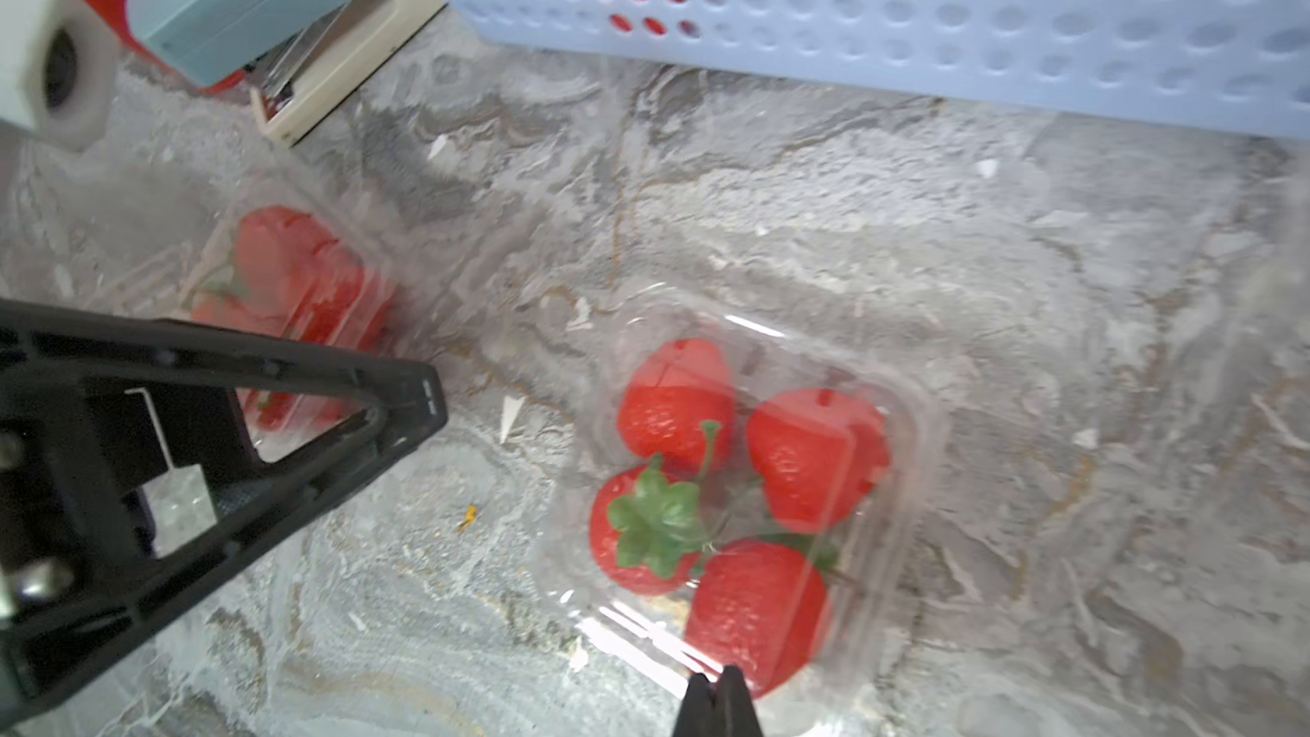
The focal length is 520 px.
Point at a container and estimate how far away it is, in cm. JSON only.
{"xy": [835, 435], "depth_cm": 14.7}
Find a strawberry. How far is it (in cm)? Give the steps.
Position in the image: (762, 594)
Endpoints: (706, 569), (815, 650)
Size in the image = sqrt((815 - 706)^2 + (650 - 569)^2) = 136 px
Real size ≈ 3.7 cm
Depth = focal length * real size / size in the image = 520 * 3.7 / 136 = 14.1 cm
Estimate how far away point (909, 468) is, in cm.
17.2
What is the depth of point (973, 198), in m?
0.176
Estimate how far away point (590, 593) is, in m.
0.201
